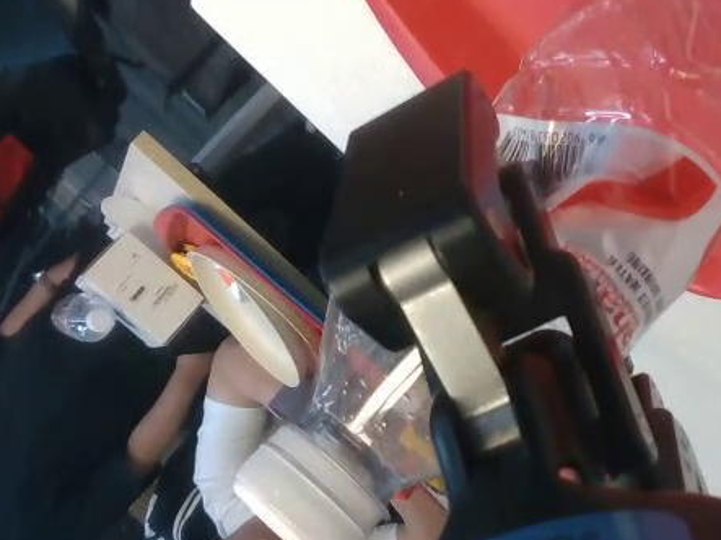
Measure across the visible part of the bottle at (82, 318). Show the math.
True span ≈ 6.6 cm
Edge pixels: (75, 339), (91, 296)
Span in pixels = √((91 - 75)² + (339 - 296)²) = 46 px
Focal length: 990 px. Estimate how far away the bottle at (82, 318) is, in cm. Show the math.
Distance = focal length · true span / span in pixels = 990 · 6.6 / 46 = 142.0 cm
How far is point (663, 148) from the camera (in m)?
0.220
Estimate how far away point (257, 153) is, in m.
2.392
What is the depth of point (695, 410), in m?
0.611
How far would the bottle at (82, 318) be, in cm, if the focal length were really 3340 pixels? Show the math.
Distance = focal length · true span / span in pixels = 3340 · 6.6 / 46 = 479.2 cm
